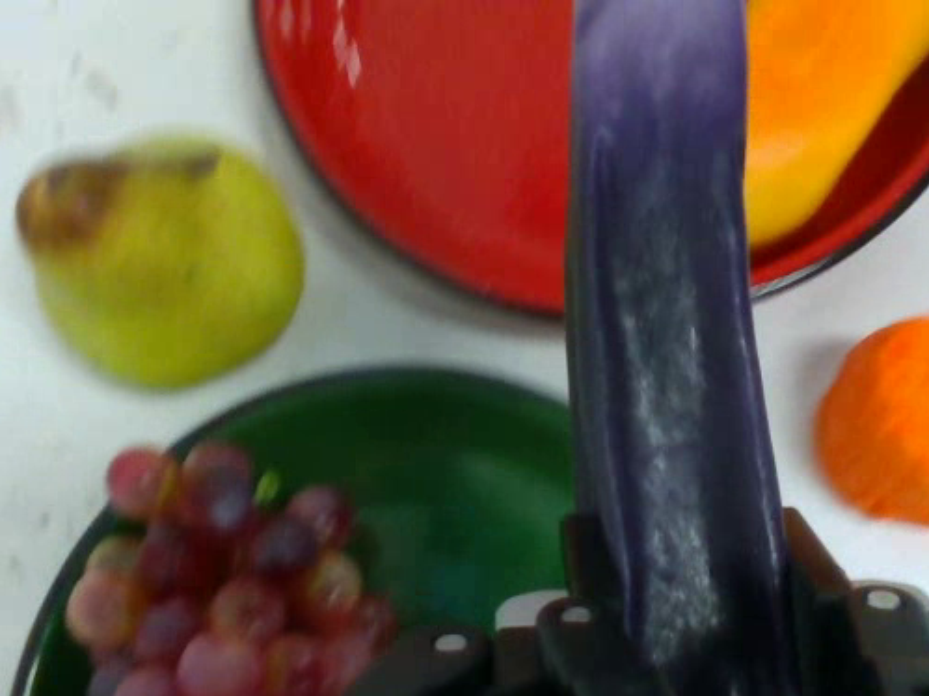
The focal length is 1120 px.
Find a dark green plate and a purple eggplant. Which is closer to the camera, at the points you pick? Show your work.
Dark green plate: at (453, 460), depth ≈ 37.0 cm
Purple eggplant: at (676, 475), depth ≈ 17.8 cm
Compare the depths: 17.8 < 37.0
Closer: purple eggplant
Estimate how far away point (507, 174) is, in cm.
39.3
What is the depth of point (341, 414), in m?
0.364
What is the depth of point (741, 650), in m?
0.174
